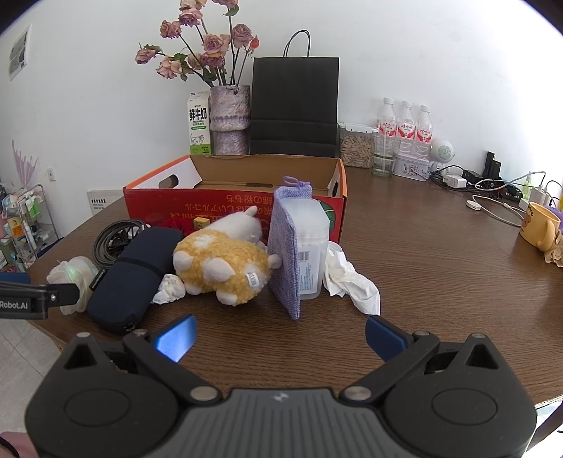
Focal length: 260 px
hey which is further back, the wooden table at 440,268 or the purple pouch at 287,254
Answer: Farther: the wooden table
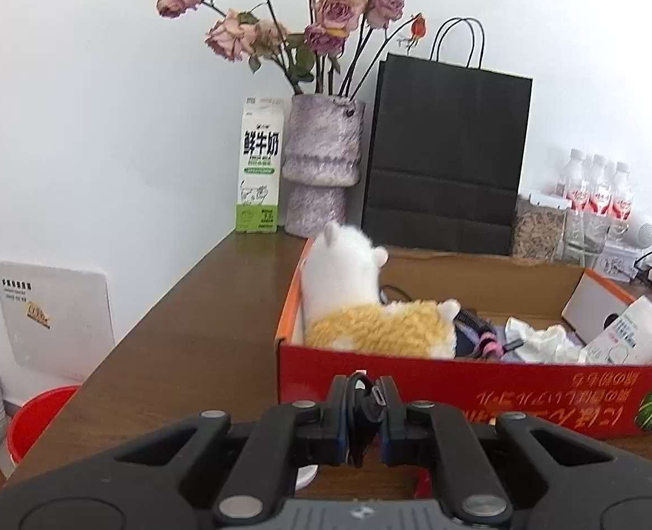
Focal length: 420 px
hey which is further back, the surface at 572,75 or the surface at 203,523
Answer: Farther: the surface at 572,75
